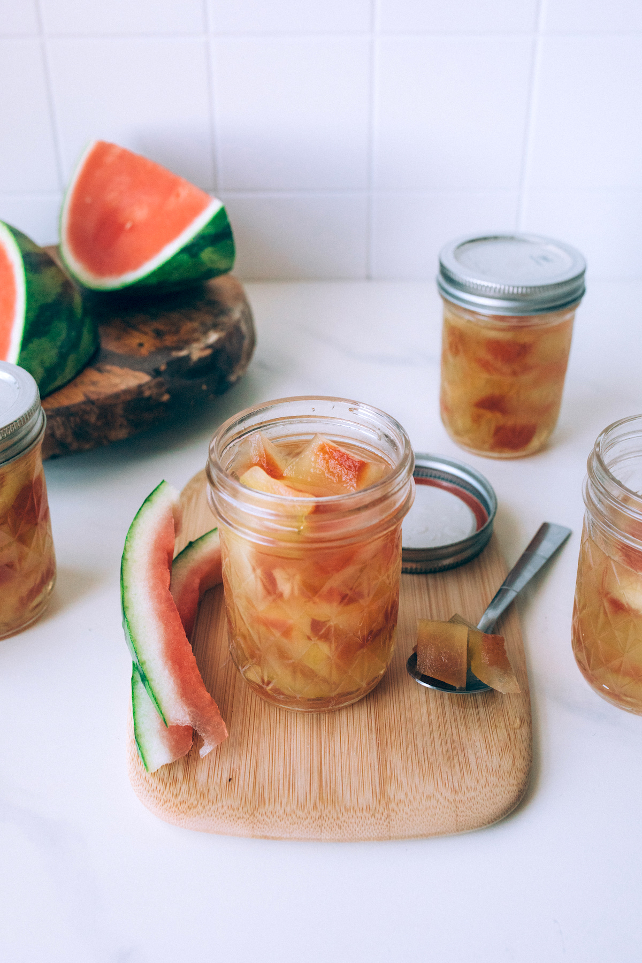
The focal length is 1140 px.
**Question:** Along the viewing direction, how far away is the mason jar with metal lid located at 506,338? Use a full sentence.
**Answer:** In this image, the depth of the mason jar with metal lid located at 506,338 is roughly 54.3 cm.

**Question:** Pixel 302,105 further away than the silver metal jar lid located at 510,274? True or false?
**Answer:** True

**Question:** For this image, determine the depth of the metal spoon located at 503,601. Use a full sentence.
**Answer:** The distance from the camera to the metal spoon located at 503,601 is 47.0 cm.

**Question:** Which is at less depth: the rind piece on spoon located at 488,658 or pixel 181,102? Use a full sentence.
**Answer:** Checking the rind piece on spoon located at 488,658 against pixel 181,102, the one with less depth is the rind piece on spoon located at 488,658.

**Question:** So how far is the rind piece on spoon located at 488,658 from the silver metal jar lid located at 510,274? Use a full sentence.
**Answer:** The distance separating the rind piece on spoon located at 488,658 and the silver metal jar lid located at 510,274 is roughly 20.2 cm.

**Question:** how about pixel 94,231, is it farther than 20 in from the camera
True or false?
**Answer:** True

